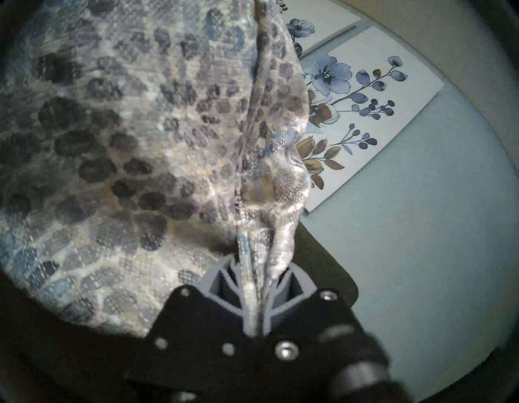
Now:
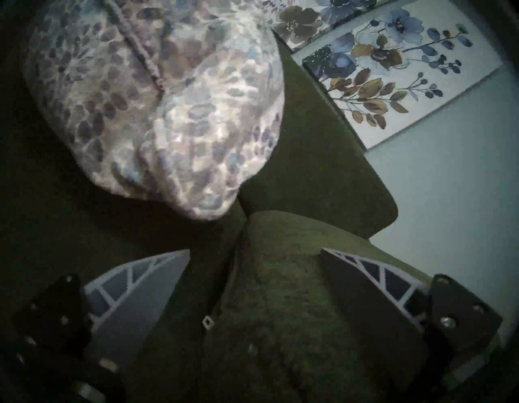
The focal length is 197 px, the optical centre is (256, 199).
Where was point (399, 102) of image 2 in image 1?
[333, 158]
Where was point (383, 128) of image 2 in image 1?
[321, 188]
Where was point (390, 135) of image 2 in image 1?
[329, 194]
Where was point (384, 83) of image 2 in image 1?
[316, 141]
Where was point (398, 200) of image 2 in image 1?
[351, 259]
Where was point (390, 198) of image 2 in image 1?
[347, 279]
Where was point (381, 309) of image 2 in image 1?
on the gripper
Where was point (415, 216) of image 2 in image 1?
[370, 271]
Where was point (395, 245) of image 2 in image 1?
[357, 306]
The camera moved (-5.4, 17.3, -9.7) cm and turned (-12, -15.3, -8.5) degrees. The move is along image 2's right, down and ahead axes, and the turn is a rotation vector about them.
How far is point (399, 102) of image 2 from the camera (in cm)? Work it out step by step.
Same point in image 1: (333, 158)
Lens distortion: too large to triangulate
Depth ≈ 83.8 cm
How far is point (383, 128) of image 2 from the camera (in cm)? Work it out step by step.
Same point in image 1: (321, 188)
Lens distortion: too large to triangulate
Depth ≈ 86.9 cm
